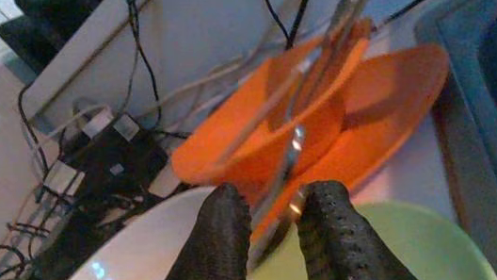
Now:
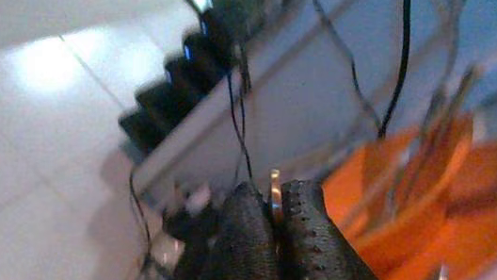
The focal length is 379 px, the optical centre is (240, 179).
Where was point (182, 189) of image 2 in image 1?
[81, 113]
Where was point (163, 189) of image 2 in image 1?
[58, 112]
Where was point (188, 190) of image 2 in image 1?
[88, 115]
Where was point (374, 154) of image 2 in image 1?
[278, 64]
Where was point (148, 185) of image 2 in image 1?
[40, 107]
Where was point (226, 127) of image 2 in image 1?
[126, 40]
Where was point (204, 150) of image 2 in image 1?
[103, 67]
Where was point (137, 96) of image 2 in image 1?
[19, 1]
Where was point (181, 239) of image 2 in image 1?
[80, 168]
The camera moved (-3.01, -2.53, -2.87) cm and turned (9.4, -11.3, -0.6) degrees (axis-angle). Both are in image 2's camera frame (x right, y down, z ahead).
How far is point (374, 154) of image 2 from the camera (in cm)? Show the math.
In image 1: (278, 64)
Lens distortion: small
Corrected for the turn = (278, 64) rotated by (-9.4, 11.3, 0.6) degrees = (354, 127)
Disparity in y = 127 − 154 = -27 px
Pixels from centre = 127 − 179 = -52 px
Depth = (focal length × move down − pixels from centre × move ahead) ÷ disparity = (379 × (-2.53) − (-52) × (-2.87)) ÷ (-27) = (-958.87 − 149.24) ÷ (-27) = -1108.11 ÷ (-27) = 41.0 cm
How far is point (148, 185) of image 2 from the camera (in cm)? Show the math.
In image 1: (40, 107)
Lens distortion: small
Corrected for the turn = (40, 107) rotated by (-9.4, 11.3, 0.6) degrees = (130, 172)
Disparity in x = 130 − 148 = -18 px
Pixels from centre = 130 − 240 = -110 px
Depth = (focal length × move right − pixels from centre × move ahead) ÷ disparity = (379 × (-3.01) − (-110) × (-2.87)) ÷ (-18) = (-1140.79 − 315.7) ÷ (-18) = -1456.49 ÷ (-18) = 80.9 cm
